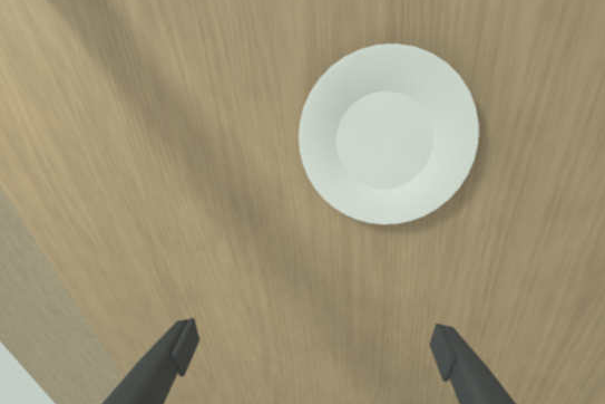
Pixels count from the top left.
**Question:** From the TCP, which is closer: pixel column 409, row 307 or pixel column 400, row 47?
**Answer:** pixel column 400, row 47

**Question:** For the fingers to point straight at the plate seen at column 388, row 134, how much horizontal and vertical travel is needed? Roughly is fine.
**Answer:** 7cm to the right, 2cm up

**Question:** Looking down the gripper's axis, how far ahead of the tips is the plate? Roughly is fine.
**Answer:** 24cm

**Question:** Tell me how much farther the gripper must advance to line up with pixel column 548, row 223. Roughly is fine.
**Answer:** 19cm

